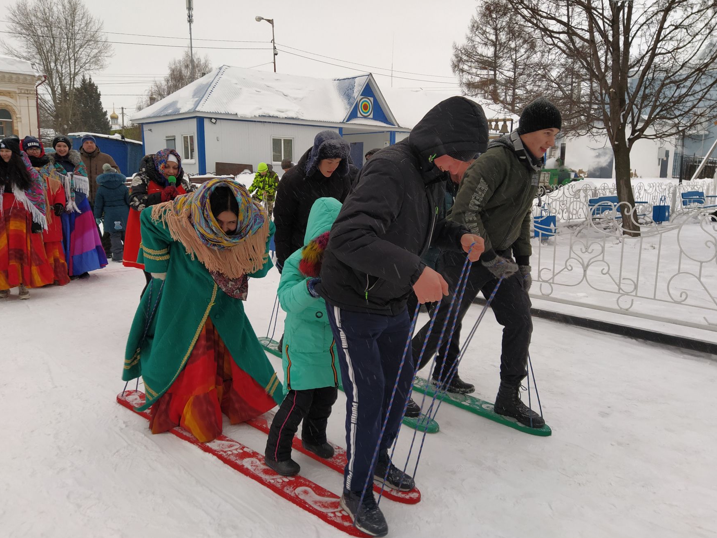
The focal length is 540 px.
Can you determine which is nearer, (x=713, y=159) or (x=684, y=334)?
(x=684, y=334)

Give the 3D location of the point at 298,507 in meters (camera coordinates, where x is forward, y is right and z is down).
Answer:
(2.52, -0.28, 1.11)

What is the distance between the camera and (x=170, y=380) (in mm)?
3139

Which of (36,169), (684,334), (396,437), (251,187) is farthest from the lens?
(251,187)

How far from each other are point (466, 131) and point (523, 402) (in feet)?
7.52

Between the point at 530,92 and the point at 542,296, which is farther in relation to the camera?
the point at 530,92

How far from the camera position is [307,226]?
262cm

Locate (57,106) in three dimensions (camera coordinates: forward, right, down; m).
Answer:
(31.62, -17.76, -9.60)

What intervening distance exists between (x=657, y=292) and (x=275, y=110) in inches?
714

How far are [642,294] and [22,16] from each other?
1438 inches

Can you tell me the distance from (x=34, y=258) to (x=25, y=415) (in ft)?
12.2

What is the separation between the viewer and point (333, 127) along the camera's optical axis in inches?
923

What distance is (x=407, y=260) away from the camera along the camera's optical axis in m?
1.90

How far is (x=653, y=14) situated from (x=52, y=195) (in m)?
10.8

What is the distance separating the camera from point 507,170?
3.14 meters

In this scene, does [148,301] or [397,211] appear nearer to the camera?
[397,211]

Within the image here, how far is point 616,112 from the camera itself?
11124 millimetres

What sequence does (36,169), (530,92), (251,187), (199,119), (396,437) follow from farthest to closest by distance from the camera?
(199,119)
(530,92)
(251,187)
(36,169)
(396,437)

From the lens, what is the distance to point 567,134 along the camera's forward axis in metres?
13.5

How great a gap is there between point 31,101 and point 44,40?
5.21 metres

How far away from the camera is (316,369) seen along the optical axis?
2662mm

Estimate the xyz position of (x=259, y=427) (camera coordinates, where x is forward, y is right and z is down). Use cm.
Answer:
(329, -61, 96)

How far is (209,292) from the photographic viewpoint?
3.14 m
